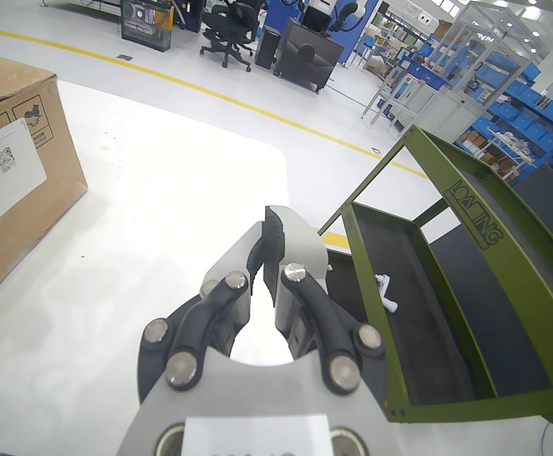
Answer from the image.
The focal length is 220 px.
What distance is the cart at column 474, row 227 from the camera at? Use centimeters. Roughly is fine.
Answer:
41
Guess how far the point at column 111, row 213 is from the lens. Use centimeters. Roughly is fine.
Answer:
30
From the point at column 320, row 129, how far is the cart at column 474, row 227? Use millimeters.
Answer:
2217
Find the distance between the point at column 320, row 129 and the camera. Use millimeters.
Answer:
2342
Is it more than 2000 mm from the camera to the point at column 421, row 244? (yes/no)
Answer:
No.
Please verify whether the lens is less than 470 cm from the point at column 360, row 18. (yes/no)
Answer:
Yes.
